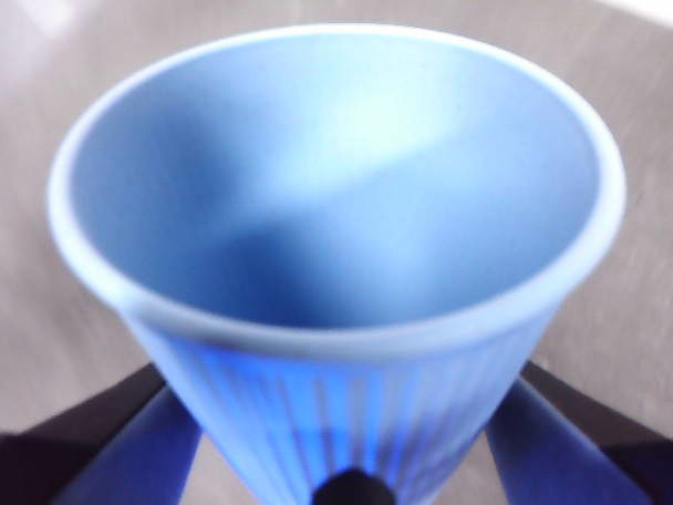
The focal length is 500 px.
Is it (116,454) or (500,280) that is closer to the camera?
(116,454)

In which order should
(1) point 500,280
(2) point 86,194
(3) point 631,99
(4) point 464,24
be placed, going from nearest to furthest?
(2) point 86,194 → (1) point 500,280 → (3) point 631,99 → (4) point 464,24

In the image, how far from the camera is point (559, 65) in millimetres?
512

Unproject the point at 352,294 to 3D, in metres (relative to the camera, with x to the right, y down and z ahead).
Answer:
(0.004, 0.011, 0.136)

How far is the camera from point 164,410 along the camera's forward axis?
91 mm

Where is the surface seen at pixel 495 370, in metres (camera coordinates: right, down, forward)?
(0.020, 0.015, 0.064)

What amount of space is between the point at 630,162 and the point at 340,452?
0.472 metres

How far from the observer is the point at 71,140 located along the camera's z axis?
7.7cm

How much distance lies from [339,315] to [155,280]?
59 mm

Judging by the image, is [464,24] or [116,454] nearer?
[116,454]

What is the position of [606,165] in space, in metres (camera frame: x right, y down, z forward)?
(0.037, -0.012, 0.069)

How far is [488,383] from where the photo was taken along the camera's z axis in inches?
2.64

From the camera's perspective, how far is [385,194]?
4.69 inches

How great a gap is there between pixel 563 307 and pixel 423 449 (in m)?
0.336

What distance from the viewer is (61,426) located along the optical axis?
0.243 feet

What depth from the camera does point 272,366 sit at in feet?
0.180

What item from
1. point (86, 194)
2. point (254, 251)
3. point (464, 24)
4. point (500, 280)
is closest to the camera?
point (86, 194)

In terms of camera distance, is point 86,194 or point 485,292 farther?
point 485,292

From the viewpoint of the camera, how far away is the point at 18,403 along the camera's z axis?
30.9 cm

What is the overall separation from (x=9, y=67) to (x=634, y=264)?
1.814 feet

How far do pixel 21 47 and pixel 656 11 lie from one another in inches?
26.35

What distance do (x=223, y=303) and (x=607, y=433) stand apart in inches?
3.26

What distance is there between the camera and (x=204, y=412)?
75 millimetres
